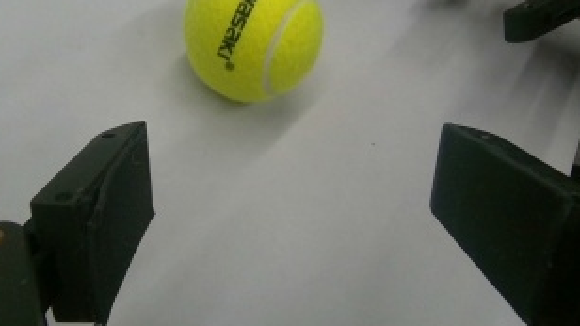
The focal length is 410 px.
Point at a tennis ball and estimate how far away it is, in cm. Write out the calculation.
Location: (251, 16)
Endpoints: (185, 28), (321, 28)
Span in the image = 321 - 185 = 136 px
Actual span: about 5.9 cm
Distance = focal length * actual span / span in the image = 410 * 5.9 / 136 = 17.8 cm
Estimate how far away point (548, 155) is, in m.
0.262
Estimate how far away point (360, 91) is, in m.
0.243
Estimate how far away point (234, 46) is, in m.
0.168
